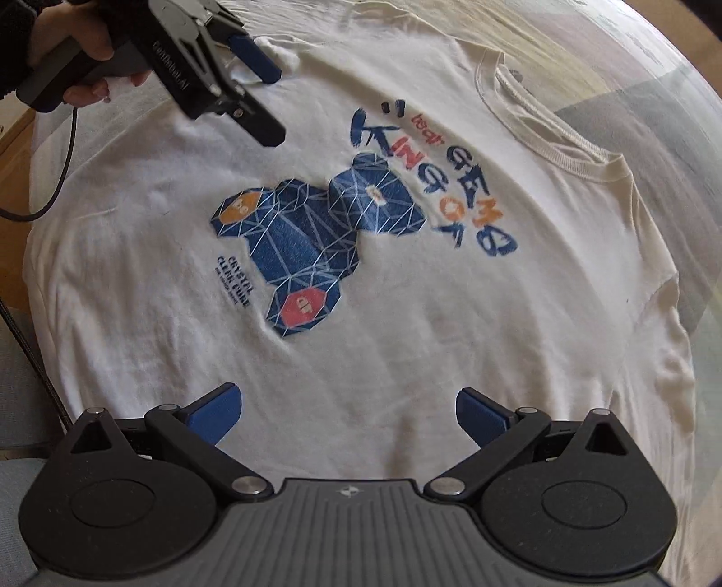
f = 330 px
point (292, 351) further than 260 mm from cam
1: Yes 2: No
2
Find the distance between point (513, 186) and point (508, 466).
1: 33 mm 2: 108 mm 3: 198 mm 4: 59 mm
3
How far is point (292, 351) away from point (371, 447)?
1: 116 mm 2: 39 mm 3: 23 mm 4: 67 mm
4
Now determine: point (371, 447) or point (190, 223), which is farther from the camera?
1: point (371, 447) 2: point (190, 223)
2
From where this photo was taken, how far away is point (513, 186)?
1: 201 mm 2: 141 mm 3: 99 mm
1
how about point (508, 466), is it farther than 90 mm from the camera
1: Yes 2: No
2
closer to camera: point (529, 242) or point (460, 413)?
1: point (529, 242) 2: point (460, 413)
2
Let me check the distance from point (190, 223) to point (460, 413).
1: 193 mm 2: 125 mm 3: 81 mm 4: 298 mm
1
